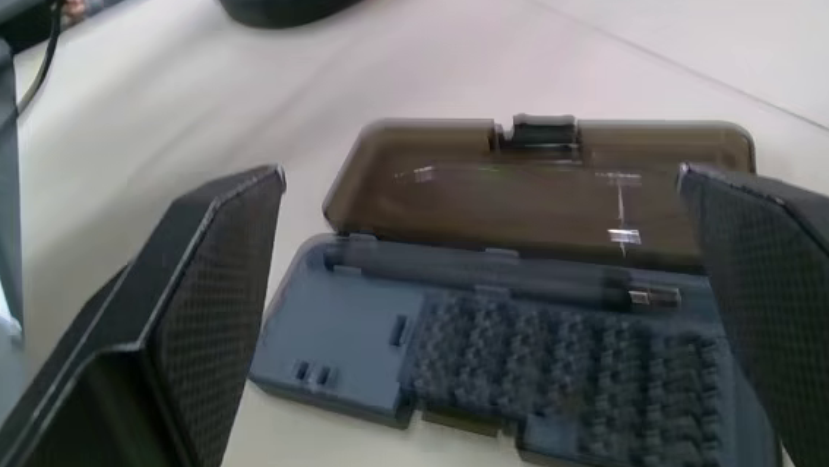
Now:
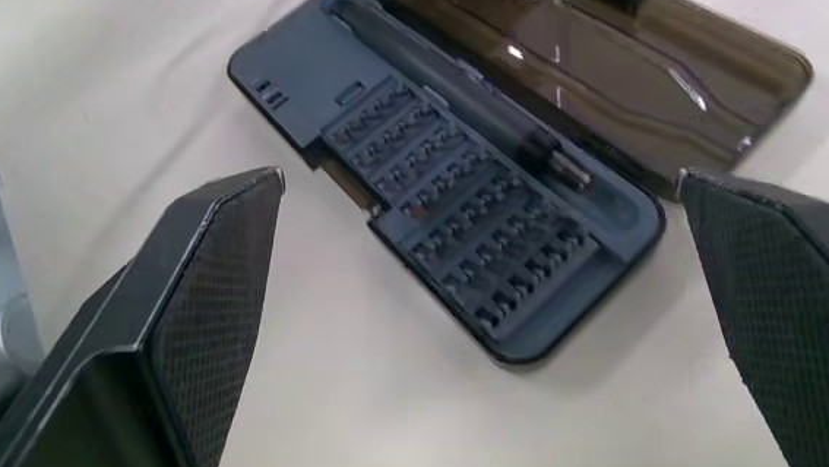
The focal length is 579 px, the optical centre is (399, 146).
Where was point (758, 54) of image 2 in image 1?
hidden
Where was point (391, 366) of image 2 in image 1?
out of view
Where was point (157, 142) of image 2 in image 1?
hidden
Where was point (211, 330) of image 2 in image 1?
on the gripper
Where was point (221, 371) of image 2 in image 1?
on the gripper
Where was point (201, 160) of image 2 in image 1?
hidden
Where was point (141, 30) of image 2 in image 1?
hidden
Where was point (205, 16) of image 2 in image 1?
hidden
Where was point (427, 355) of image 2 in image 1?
out of view
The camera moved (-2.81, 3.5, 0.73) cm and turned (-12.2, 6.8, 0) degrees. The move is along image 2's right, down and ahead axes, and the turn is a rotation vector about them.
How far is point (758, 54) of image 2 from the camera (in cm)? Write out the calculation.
Match in image 1: hidden, so can't triangulate
Depth by eye ≈ 23.3 cm
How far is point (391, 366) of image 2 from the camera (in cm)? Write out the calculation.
Match in image 1: out of view, so can't triangulate
Depth by eye ≈ 19.8 cm
